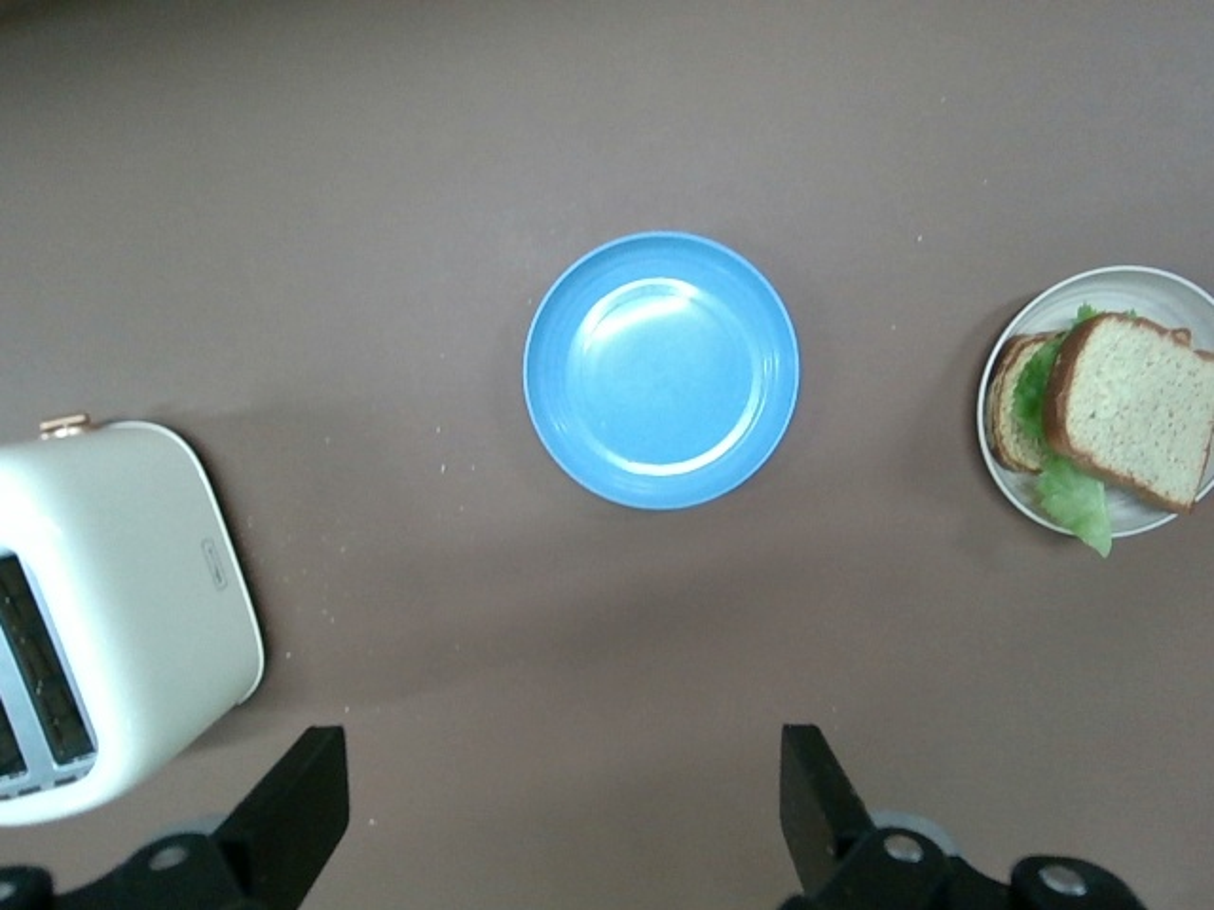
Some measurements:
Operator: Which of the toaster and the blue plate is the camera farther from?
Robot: the blue plate
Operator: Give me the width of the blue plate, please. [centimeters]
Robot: 19.7 cm
